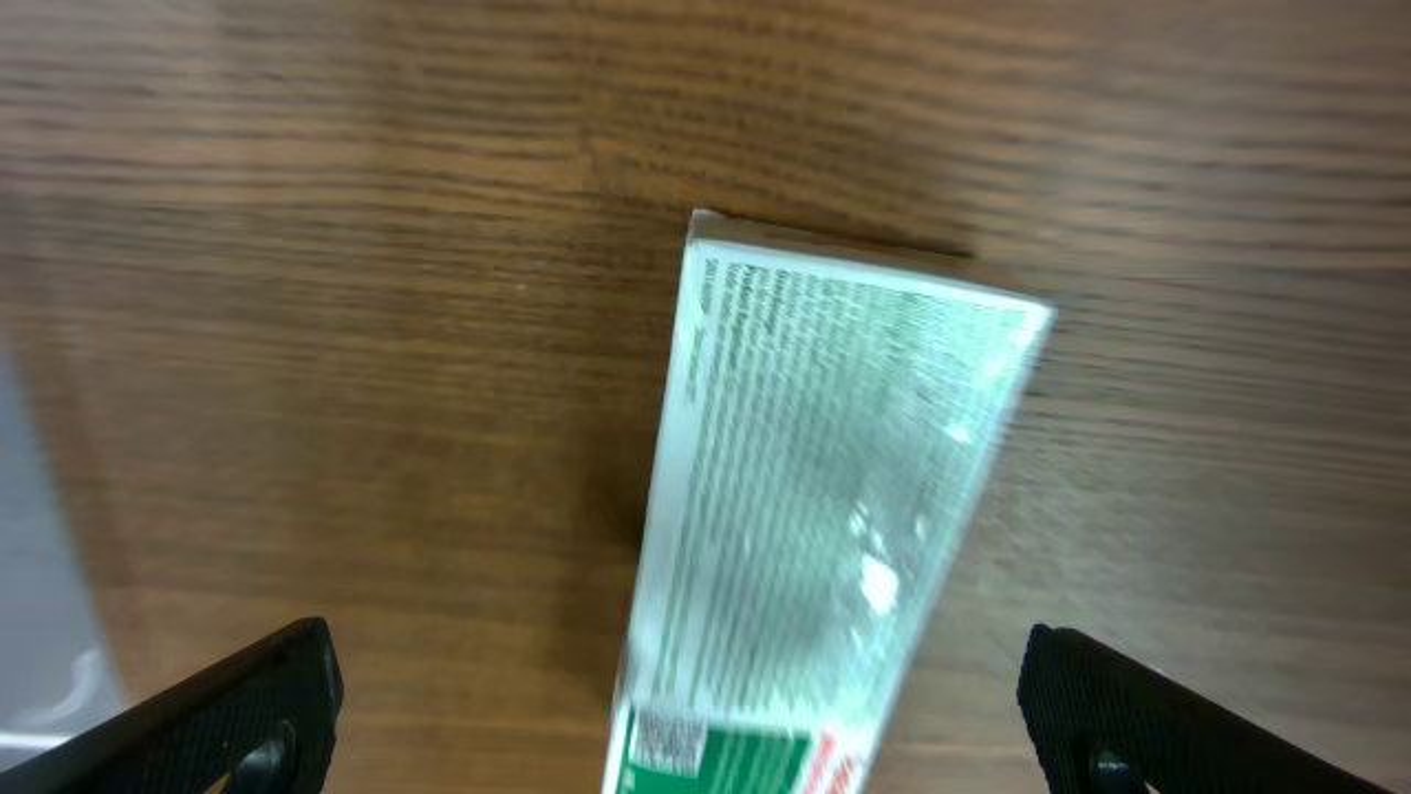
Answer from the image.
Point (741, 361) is 2.5 centimeters above the table.
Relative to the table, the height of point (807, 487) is 2.5 centimeters.
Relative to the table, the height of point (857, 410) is 2.5 centimeters.
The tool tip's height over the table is 4.8 centimeters.
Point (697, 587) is 2.6 centimeters above the table.
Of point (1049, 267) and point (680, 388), point (680, 388) is higher.
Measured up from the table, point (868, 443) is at 2.5 centimeters.
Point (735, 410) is 2.5 centimeters above the table.
